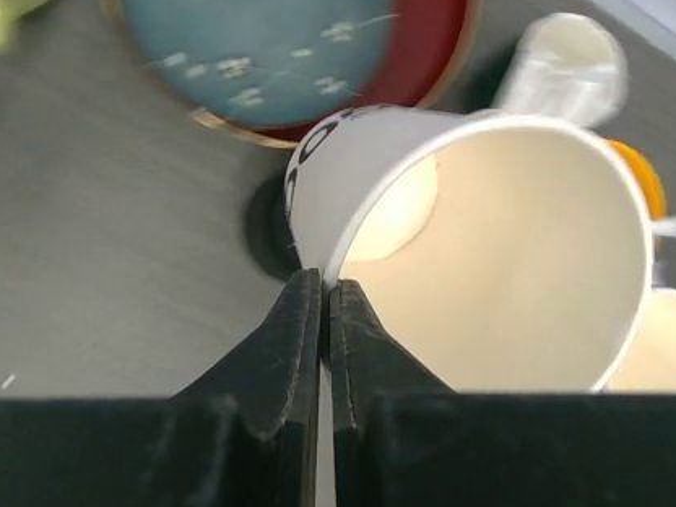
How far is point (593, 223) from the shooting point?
0.170 meters

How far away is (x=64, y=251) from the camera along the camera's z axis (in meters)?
0.453

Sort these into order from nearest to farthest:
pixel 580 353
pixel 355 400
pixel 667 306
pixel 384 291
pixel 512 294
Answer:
pixel 355 400 < pixel 580 353 < pixel 512 294 < pixel 384 291 < pixel 667 306

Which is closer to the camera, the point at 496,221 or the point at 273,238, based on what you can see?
the point at 496,221

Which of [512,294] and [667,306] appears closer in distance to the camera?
[512,294]

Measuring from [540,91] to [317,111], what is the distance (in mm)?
178

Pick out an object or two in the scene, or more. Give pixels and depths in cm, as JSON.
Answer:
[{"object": "paper cup", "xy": [496, 262], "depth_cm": 20.6}, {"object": "red tray", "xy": [444, 18], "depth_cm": 53.6}]

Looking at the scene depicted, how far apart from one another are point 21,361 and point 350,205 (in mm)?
388

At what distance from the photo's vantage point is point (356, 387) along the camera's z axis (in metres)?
0.081

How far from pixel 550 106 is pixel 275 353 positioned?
314 mm

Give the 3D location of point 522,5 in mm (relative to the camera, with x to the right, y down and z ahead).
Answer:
(169, -227, 567)

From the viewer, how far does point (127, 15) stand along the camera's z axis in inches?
17.28

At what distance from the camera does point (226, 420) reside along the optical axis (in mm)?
40

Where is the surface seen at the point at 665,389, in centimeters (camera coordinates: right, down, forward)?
(20.6, 8.5, 40.5)

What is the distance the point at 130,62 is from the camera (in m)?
0.467

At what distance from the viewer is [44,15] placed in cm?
44.9

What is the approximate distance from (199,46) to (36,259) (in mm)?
193

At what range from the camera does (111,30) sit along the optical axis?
46.3 centimetres
